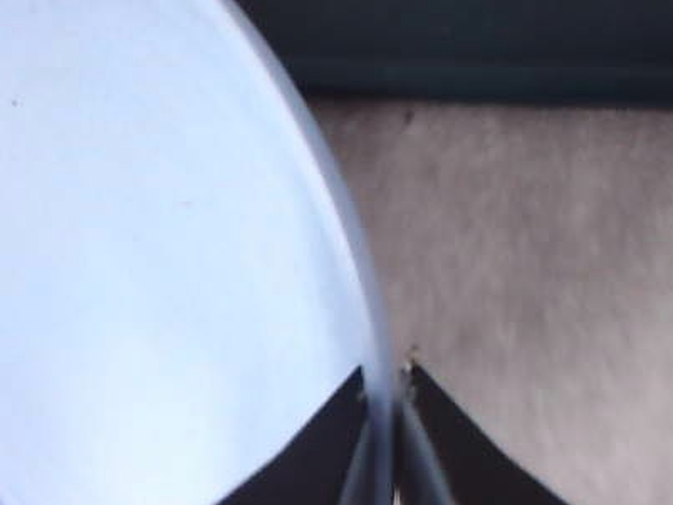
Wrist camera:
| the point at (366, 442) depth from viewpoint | 4.2 in |
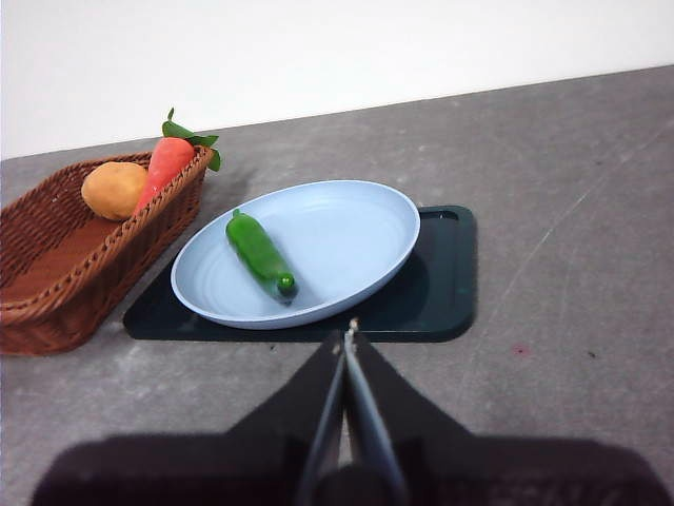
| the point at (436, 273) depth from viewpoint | 13.6 in |
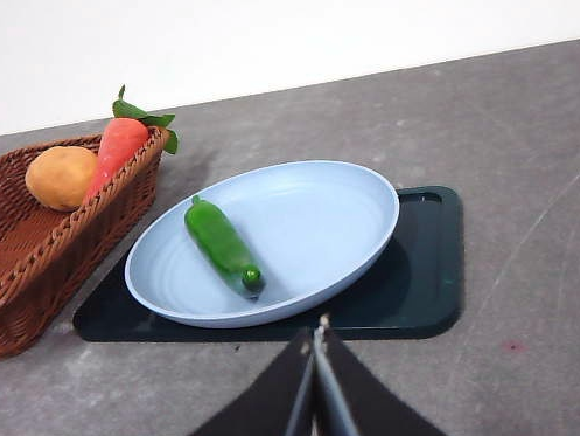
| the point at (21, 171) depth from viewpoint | 22.1 in |
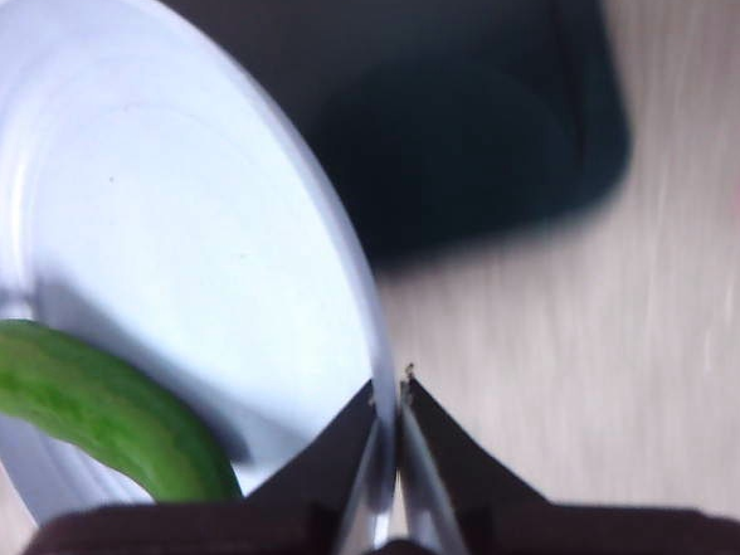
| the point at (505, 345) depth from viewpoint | 8.3 in |
